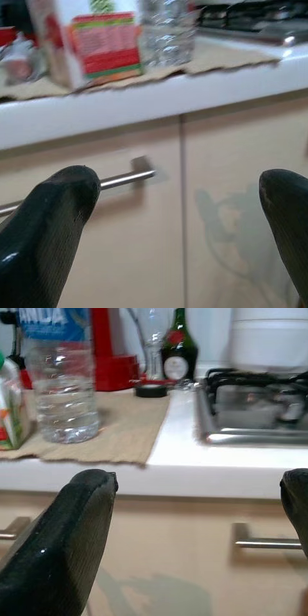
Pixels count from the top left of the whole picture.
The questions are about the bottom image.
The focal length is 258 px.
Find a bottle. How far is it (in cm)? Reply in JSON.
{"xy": [62, 384], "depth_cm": 25.6}
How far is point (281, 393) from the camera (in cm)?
41.8
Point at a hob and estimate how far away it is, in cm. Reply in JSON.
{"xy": [282, 414], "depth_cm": 30.3}
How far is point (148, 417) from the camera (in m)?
0.377
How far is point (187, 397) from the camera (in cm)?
53.4
